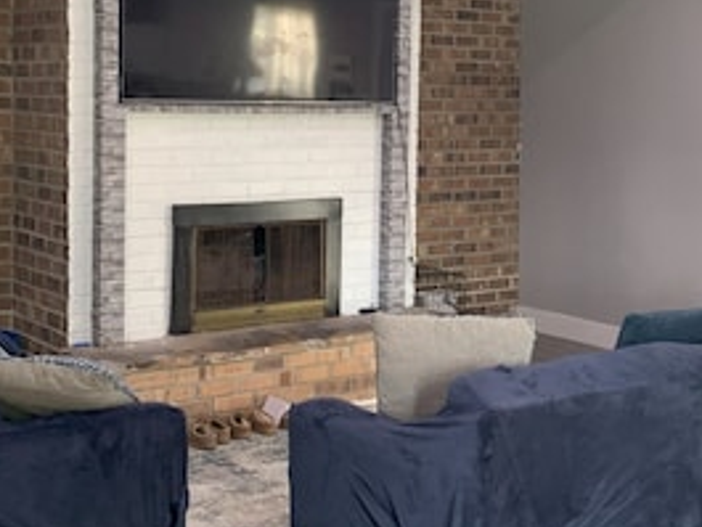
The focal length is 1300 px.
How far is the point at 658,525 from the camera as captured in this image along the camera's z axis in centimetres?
353

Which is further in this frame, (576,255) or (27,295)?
(576,255)

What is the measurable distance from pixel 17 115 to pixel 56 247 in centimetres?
78

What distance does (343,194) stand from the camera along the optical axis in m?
6.41

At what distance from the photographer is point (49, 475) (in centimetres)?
357

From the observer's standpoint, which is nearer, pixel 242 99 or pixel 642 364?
pixel 642 364

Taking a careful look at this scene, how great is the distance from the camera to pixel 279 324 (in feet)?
20.7

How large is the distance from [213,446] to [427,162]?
2.75 metres

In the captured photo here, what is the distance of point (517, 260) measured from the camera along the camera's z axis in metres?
8.23

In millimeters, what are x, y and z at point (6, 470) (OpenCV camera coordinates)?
(-884, 526, 3509)

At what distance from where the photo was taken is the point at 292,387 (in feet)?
19.7

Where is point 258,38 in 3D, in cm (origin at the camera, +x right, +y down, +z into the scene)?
(-42, -103, 591)

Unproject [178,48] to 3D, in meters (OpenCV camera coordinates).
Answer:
(-0.75, -0.94, 5.71)

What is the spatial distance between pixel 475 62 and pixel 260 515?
13.0ft

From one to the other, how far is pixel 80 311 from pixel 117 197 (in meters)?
0.52

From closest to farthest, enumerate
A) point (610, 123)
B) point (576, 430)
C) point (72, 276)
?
point (576, 430) → point (72, 276) → point (610, 123)

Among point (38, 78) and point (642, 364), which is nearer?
point (642, 364)

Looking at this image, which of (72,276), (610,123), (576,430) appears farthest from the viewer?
(610,123)

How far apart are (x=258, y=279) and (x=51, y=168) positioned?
1100mm

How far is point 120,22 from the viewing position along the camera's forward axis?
5.57m

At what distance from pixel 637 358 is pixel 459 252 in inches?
172

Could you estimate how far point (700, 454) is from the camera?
141 inches

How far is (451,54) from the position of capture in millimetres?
7732
